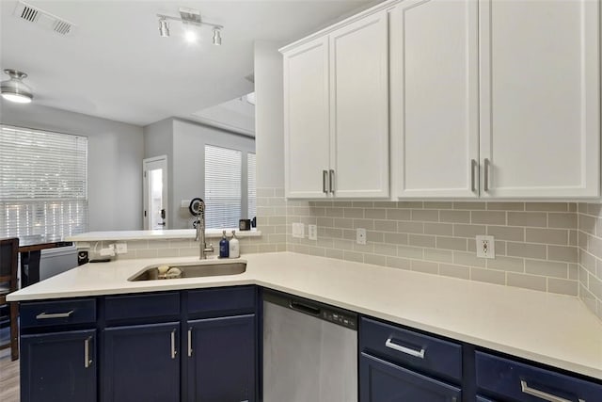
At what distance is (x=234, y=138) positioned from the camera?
5.46 meters

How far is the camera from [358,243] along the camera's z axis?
200 cm

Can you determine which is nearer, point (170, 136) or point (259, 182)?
point (259, 182)

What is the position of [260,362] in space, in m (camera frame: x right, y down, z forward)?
(-0.24, 0.94, 1.65)

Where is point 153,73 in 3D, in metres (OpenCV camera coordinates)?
(-1.56, -1.34, 3.00)

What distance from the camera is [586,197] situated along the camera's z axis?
102cm

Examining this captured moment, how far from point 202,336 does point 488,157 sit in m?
1.69

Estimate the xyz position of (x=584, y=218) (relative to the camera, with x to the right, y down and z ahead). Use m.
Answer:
(1.18, 0.07, 1.19)

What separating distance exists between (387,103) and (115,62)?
8.78 ft

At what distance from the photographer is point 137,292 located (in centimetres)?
152

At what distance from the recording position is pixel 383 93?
153 cm

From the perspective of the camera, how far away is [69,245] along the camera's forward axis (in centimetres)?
390

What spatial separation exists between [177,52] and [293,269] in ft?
7.24

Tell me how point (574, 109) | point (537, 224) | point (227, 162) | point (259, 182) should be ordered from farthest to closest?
point (227, 162) → point (259, 182) → point (537, 224) → point (574, 109)

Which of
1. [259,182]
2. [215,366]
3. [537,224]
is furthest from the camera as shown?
[259,182]

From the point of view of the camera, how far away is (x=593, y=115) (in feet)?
3.28

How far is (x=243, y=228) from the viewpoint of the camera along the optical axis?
7.76 ft

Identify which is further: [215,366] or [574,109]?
[215,366]

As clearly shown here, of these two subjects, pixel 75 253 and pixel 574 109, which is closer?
pixel 574 109

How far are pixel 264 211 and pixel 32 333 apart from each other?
1.54 metres

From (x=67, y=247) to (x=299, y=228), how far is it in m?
3.86

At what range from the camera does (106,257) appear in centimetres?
208

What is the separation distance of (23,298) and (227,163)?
13.5 feet
